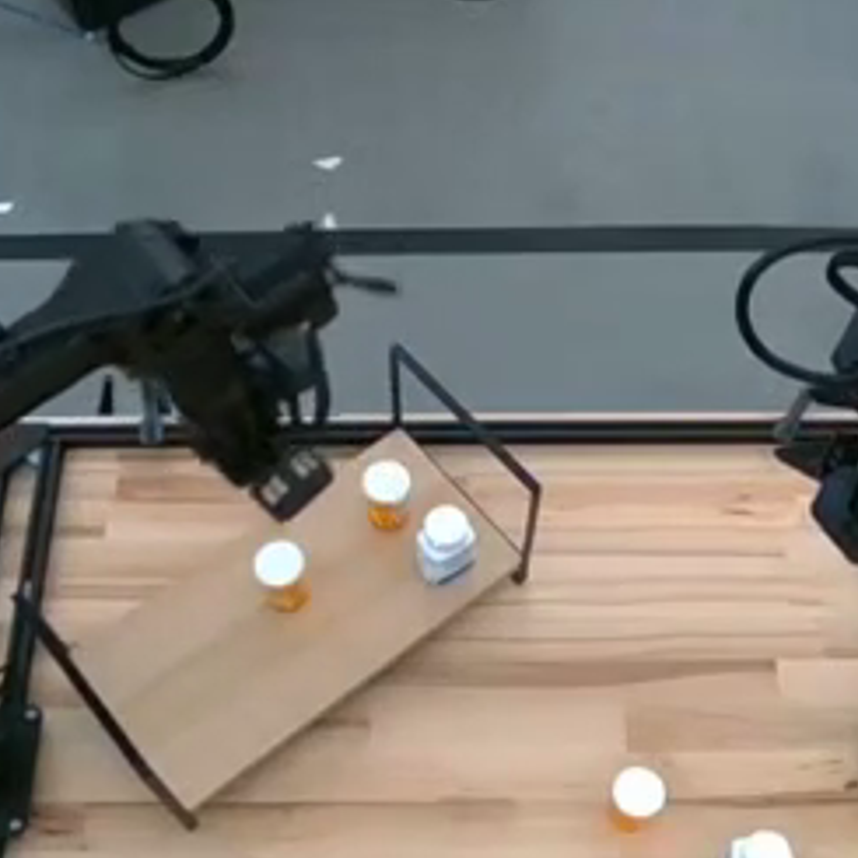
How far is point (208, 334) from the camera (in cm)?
70.6
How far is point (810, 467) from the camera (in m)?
0.69
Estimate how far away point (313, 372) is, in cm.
83.4
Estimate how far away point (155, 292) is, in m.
0.66
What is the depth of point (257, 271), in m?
0.73
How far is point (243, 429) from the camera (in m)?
0.81
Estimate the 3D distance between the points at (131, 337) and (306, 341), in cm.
18.9
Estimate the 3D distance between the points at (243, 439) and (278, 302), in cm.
11.8
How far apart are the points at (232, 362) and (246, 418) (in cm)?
5.3
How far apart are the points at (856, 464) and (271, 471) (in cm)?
40.2
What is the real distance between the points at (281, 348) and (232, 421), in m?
0.07
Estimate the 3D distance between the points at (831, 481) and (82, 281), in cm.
45.8
